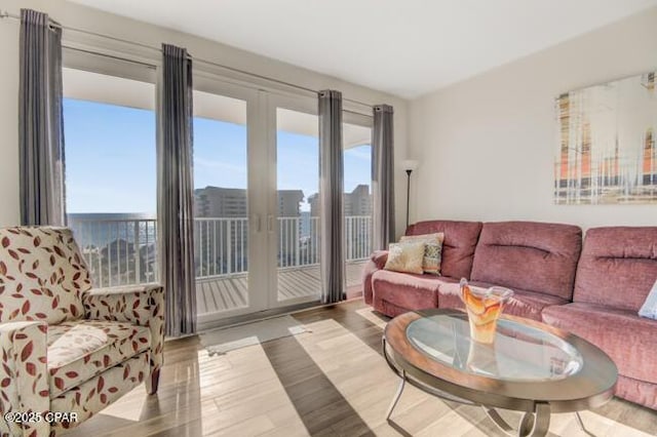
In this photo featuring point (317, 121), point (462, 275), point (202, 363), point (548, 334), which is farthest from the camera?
point (317, 121)

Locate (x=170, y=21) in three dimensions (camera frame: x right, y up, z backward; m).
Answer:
(-1.30, 1.63, -2.56)

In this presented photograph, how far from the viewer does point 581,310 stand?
2.03 m

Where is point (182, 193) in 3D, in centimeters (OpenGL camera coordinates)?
(-124, 21, -263)

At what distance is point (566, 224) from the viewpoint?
9.36ft

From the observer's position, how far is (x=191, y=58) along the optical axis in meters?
2.73

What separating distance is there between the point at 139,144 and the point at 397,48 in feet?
8.61

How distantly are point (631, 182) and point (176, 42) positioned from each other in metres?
3.95

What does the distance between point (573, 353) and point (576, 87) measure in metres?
2.53

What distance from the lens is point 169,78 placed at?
2578 millimetres

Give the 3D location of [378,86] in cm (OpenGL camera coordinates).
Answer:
(63, 167, -391)

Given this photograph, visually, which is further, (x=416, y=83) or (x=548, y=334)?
(x=416, y=83)

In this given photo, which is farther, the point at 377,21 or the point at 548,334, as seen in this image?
the point at 377,21

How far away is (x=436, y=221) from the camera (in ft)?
12.0

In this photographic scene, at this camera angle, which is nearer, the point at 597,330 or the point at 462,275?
the point at 597,330

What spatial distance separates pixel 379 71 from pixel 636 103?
7.40 ft

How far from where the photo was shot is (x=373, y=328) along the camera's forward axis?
2.93 m

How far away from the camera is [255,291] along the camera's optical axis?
10.5 feet

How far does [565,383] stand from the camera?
1.13m

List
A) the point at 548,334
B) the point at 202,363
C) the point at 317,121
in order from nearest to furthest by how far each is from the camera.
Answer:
1. the point at 548,334
2. the point at 202,363
3. the point at 317,121

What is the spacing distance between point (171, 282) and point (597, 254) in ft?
11.1

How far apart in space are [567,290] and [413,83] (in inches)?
109

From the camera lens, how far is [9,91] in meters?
2.14
